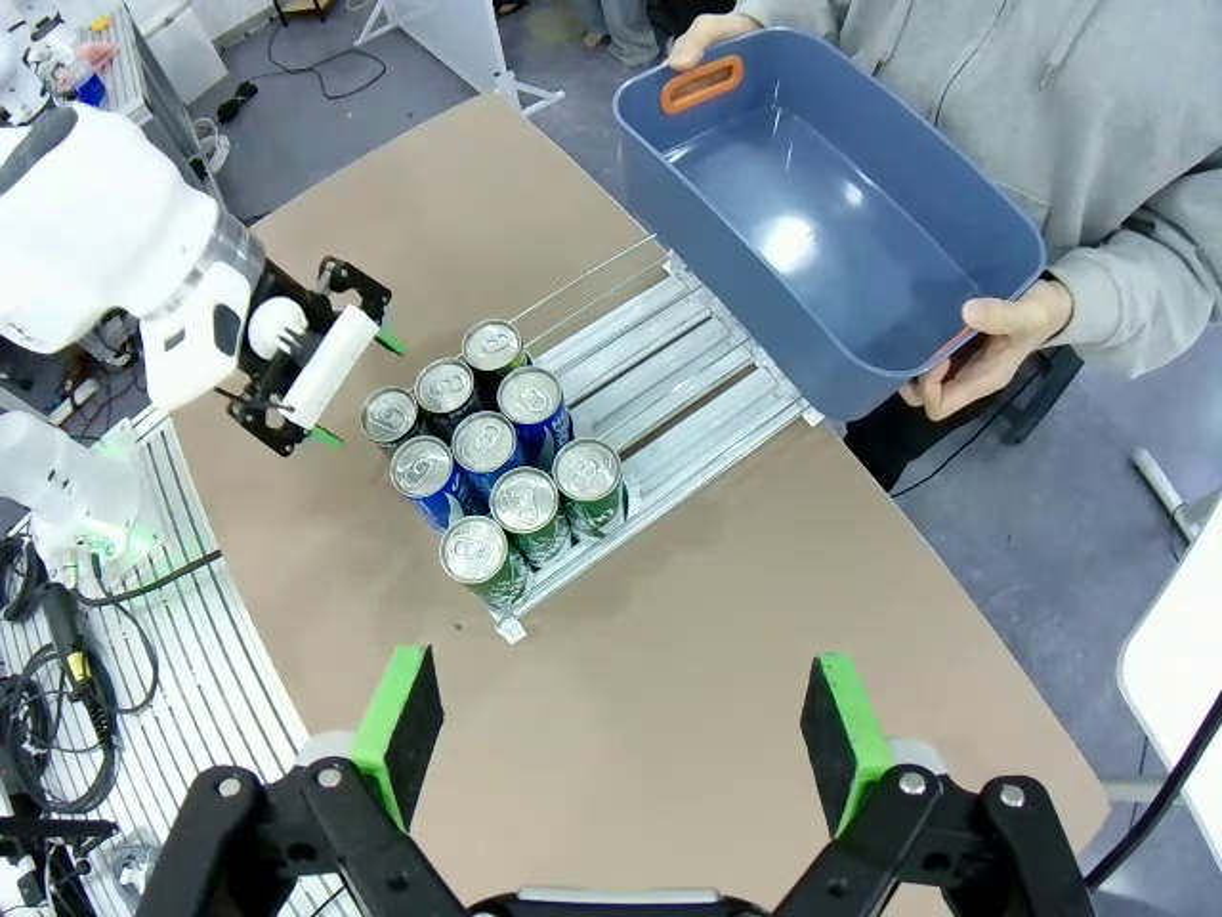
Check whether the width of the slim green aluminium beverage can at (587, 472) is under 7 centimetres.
Yes

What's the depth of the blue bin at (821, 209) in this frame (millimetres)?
Around 506 millimetres

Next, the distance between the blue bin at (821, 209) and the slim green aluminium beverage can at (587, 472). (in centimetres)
Around 28.3 centimetres

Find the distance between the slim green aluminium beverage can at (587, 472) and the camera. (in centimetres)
Around 51.7 centimetres

